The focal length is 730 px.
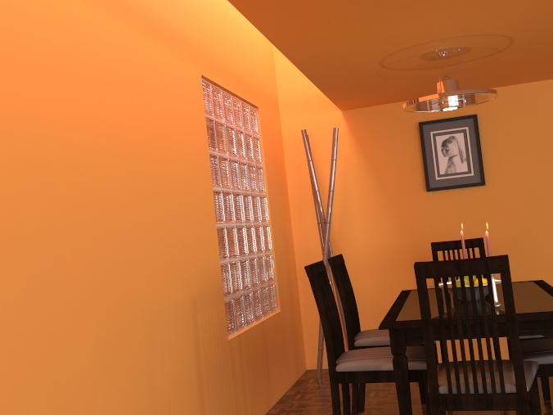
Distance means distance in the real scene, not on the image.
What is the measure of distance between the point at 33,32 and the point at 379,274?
3328 millimetres

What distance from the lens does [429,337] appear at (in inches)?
92.3

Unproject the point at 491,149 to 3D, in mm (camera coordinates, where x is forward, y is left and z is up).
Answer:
(4709, -1356, 369)

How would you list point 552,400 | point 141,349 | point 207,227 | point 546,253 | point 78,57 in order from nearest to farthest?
1. point 78,57
2. point 141,349
3. point 207,227
4. point 552,400
5. point 546,253

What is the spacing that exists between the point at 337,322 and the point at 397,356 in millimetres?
510

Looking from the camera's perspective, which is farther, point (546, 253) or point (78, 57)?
point (546, 253)

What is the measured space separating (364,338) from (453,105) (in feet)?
3.84

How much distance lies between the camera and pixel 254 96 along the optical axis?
437 centimetres

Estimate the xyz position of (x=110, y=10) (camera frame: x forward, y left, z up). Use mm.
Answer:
(2475, 574, 684)

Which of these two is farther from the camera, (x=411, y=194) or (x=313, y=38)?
(x=411, y=194)

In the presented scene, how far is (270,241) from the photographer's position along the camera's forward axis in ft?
14.4

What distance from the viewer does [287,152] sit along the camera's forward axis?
5005 mm

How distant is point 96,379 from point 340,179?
3.06 m

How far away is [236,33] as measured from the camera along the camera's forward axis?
13.5 ft

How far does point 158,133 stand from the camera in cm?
278

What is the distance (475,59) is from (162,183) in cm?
188

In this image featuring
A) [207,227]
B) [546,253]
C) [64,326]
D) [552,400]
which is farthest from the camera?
[546,253]

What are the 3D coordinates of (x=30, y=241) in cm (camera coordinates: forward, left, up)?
(183, 63, -9)

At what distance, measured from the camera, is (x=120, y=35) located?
253 cm

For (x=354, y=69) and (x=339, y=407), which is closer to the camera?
(x=339, y=407)

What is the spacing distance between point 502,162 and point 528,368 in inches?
96.4

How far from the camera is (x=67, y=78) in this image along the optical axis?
2.12 meters

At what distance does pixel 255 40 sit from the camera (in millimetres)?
4559
